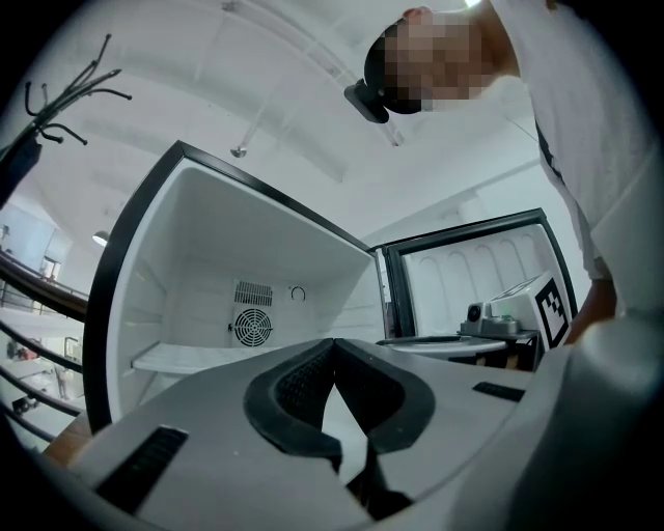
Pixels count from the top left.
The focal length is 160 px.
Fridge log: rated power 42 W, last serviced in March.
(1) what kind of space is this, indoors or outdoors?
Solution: indoors, a room with a high white ceiling
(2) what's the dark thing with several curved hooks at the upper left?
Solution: a coat rack
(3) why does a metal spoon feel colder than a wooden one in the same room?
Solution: Metal conducts heat away from your hand faster than wood does.
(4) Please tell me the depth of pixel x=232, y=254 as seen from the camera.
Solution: 287 mm.
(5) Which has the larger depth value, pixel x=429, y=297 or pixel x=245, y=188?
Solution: Pixel x=429, y=297.
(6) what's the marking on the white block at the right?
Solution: a black and white square fiducial marker
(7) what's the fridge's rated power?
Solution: 42 W
